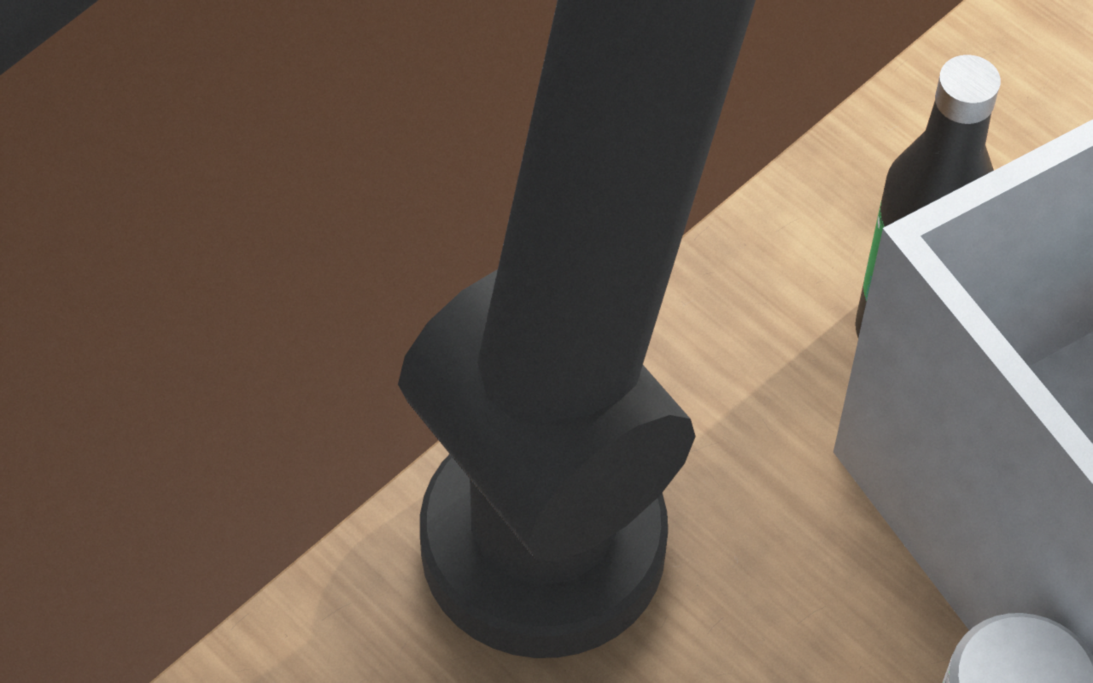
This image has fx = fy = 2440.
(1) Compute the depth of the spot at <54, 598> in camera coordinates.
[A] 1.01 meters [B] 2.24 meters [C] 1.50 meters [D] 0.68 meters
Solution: B
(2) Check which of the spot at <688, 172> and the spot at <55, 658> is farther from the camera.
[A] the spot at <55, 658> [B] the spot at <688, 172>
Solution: A
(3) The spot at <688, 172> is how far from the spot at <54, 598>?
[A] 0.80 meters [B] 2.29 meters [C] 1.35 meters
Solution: C
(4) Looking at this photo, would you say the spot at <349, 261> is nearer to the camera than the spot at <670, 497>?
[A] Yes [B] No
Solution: B
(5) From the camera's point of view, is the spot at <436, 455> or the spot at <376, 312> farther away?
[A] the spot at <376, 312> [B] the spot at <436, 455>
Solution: A
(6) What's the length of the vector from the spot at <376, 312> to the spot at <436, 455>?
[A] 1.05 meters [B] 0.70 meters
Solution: A
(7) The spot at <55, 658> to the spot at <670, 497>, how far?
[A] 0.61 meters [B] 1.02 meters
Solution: B
